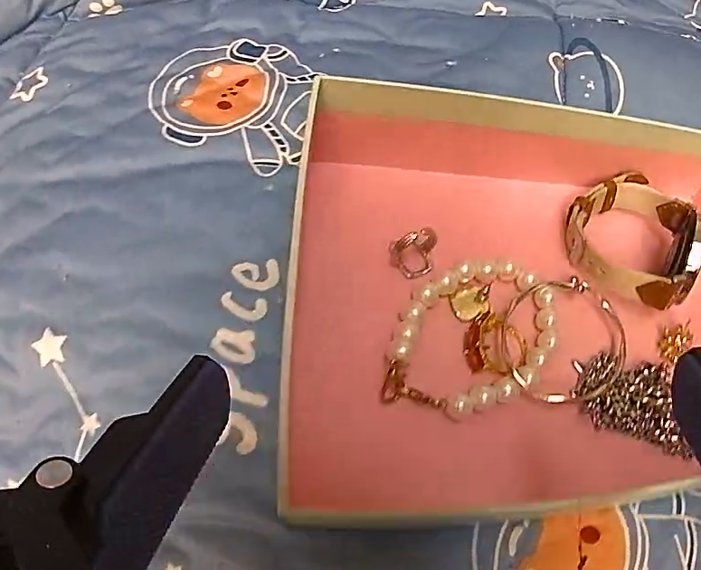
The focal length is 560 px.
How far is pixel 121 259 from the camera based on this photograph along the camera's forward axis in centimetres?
20.0

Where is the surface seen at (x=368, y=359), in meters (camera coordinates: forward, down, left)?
(0.193, 0.026, -0.006)

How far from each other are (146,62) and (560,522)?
27.1cm

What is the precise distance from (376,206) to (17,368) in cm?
15.6

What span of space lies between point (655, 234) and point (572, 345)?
77 millimetres

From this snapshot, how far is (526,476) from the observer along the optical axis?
177 mm

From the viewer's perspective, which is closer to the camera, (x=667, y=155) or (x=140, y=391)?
(x=140, y=391)

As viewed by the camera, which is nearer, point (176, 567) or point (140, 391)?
point (176, 567)

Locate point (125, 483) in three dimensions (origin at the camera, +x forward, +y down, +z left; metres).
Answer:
(0.080, 0.032, 0.036)

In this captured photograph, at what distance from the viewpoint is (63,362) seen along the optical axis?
179mm

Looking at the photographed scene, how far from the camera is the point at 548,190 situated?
23.5cm

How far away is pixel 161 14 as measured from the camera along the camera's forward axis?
10.61 inches

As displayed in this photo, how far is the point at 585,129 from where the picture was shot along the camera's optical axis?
8.12 inches

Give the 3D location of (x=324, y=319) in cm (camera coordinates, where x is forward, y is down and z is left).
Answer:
(19.8, 1.2, 0.9)

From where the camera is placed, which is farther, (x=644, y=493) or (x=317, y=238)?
(x=317, y=238)

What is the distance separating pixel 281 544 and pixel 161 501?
8.4 cm

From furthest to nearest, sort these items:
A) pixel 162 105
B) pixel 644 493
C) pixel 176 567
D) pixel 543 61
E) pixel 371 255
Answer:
pixel 543 61
pixel 162 105
pixel 371 255
pixel 176 567
pixel 644 493

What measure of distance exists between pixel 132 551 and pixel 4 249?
166 millimetres

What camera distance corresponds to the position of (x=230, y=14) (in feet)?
0.908

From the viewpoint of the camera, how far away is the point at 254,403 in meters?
0.182

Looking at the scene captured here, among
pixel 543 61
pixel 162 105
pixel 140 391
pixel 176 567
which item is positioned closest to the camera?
pixel 176 567

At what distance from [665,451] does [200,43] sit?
0.936 ft

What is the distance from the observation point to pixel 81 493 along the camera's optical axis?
0.076 meters
